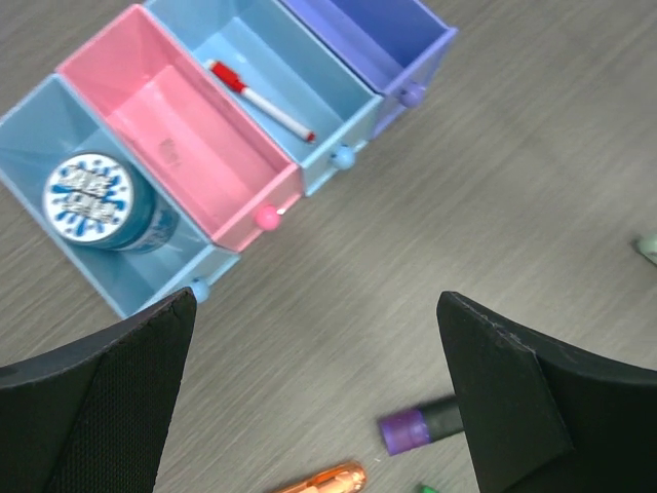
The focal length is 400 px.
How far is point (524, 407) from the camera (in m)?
0.09
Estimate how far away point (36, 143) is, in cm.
29.9
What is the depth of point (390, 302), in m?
0.33
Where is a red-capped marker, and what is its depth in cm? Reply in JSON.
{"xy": [277, 112], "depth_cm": 33.5}
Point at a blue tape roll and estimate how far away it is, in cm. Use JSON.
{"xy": [98, 200], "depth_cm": 26.0}
